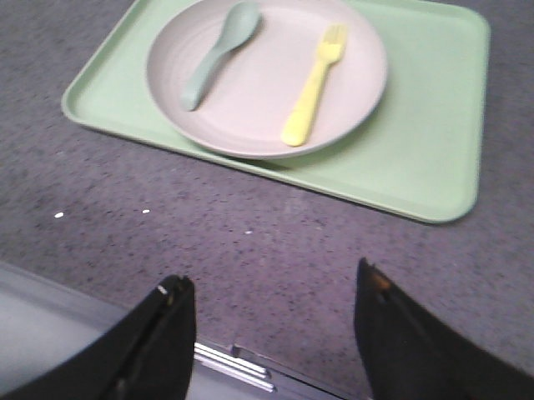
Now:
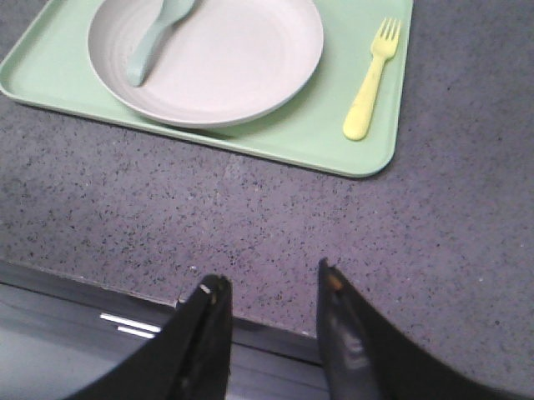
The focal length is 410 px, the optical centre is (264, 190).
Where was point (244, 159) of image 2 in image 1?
[305, 194]
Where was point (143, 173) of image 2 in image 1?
[201, 203]
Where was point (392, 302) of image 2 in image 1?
hidden
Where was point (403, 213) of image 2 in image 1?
[486, 269]
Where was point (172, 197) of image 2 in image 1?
[229, 230]
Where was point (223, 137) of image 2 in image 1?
[282, 170]
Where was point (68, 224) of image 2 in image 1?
[126, 251]
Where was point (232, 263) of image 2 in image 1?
[291, 309]
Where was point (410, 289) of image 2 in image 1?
hidden
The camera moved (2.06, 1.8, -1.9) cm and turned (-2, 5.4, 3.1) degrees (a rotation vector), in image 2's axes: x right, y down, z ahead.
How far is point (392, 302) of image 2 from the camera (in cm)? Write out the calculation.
Match in image 1: hidden, so can't triangulate
Depth by eye ≈ 30.8 cm
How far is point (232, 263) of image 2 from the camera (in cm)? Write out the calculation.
Match in image 1: (291, 309)
Lens distortion: small
Without the rotation = (291, 309) rotated by (2, -5.4, -3.1) degrees = (258, 293)
Disparity in y = 293 - 263 = 30 px
Pixels from centre = 293 - 190 = 103 px
Depth = (focal length · move down - pixels from centre · move ahead) / disparity = (410 · 1.8 - 103 · (-1.9)) / 30 = (738 - (-195.7)) / 30 = 933.7 / 30 = 31.1 cm
